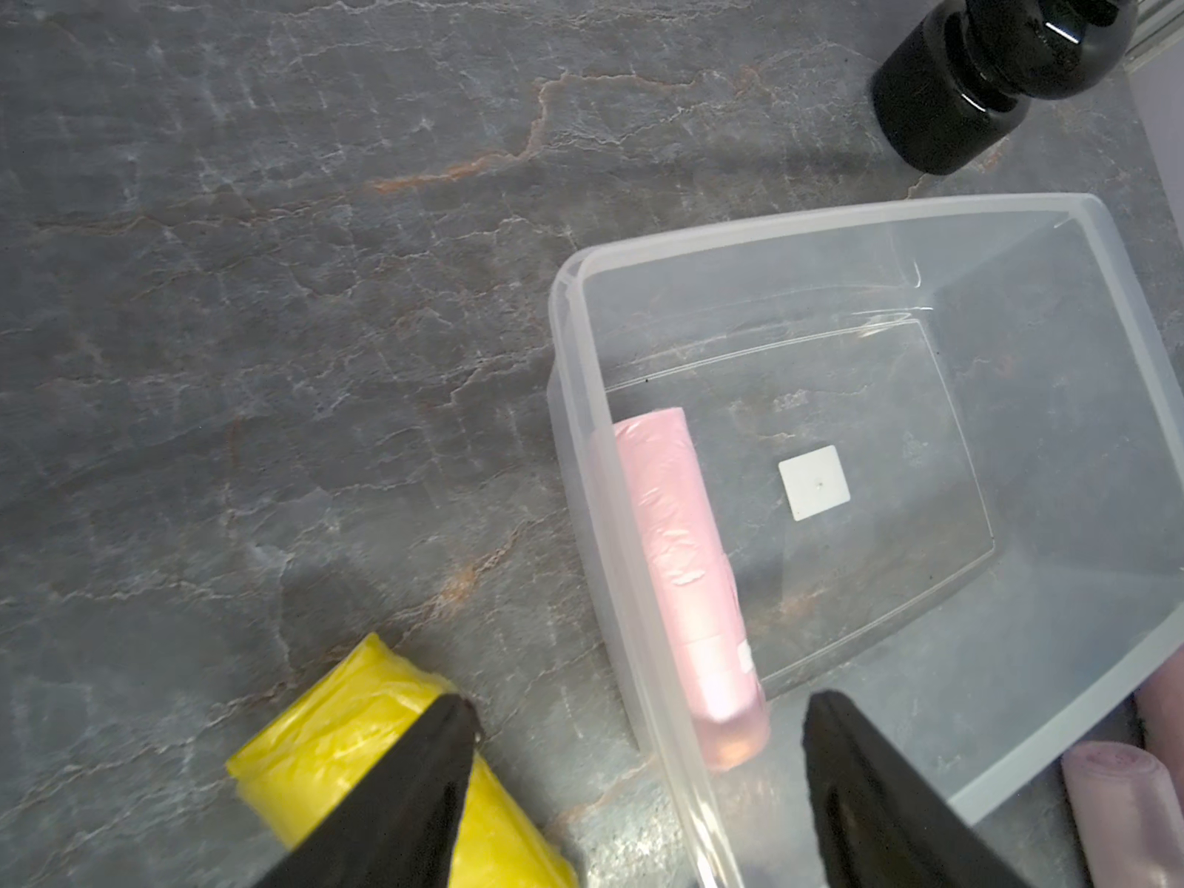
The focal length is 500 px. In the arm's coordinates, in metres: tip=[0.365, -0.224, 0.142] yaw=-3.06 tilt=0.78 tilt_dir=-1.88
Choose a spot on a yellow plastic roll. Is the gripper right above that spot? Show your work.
Yellow plastic roll: pixel (297, 769)
Spot straight below the gripper: (522, 637)
Offset right in the picture ≈ -0.069 m
Offset up in the picture ≈ -0.024 m
Picture right, in the arm's axes = (cos(yaw), sin(yaw)) = (cos(-3.06), sin(-3.06)) = (-0.997, -0.082)
Picture up, in the arm's axes = (-sin(yaw), cos(yaw)) = (0.082, -0.997)
Move = offset right × picture right + offset up × picture up = -0.069 × (-0.997, -0.082) + (-0.024) × (0.082, -0.997) = (0.067, 0.030) m
Target = tip + move = (0.365, -0.224) + (0.067, 0.030) = (0.432, -0.194) m
Distance to move = √(0.067² + 0.030²) = 0.073 m
Lined up (within 0.02 m)? 0.073 ≥ 0.02, so no
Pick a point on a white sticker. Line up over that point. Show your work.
White sticker: pixel (815, 485)
Spot straight below the gripper: (522, 637)
Offset right in the picture ≈ 0.154 m
Offset up in the picture ≈ 0.068 m
Picture right, in the arm's axes = (cos(yaw), sin(yaw)) = (cos(-3.06), sin(-3.06)) = (-0.997, -0.082)
Picture up, in the arm's axes = (-sin(yaw), cos(yaw)) = (0.082, -0.997)
Move = offset right × picture right + offset up × picture up = 0.154 × (-0.997, -0.082) + 0.068 × (0.082, -0.997) = (-0.148, -0.080) m
Target = tip + move = (0.365, -0.224) + (-0.148, -0.080) = (0.217, -0.304) m
Distance to move = √((-0.148)² + (-0.080)²) = 0.168 m
Lined up already (within 0.02 m)? 0.168 ≥ 0.02, so no
